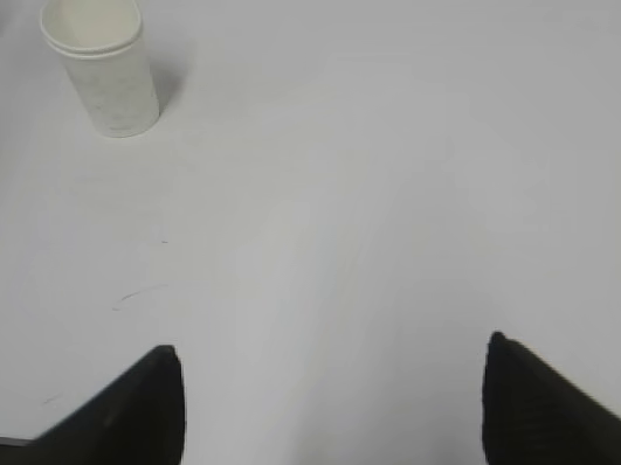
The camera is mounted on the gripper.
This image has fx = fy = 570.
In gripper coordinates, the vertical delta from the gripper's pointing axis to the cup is 0.032 m up.
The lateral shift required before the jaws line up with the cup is 0.147 m left.
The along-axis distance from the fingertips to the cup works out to 0.308 m.
